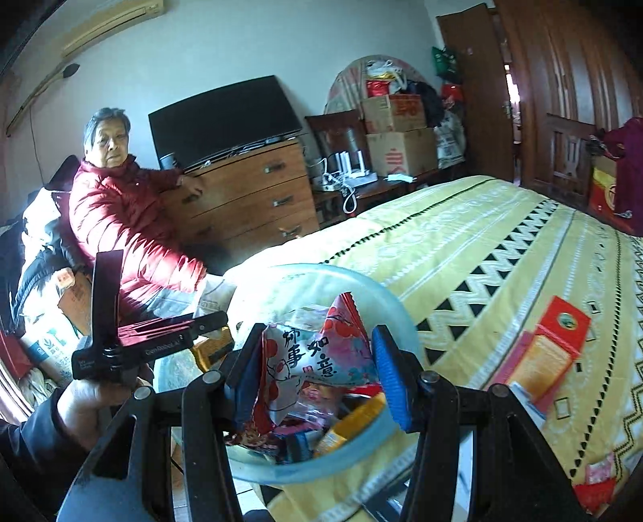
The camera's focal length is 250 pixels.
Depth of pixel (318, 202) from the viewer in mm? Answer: about 1418 mm
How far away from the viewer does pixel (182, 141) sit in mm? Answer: about 1049 mm
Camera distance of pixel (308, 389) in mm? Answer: about 261 mm
